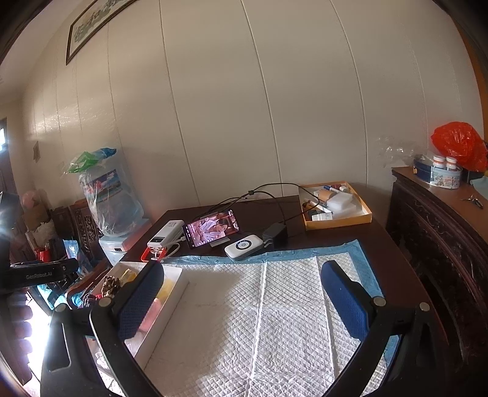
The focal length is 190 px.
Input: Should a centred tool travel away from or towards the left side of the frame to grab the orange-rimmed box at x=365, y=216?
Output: away from
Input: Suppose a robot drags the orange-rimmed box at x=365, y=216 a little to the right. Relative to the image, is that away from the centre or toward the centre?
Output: away from the centre
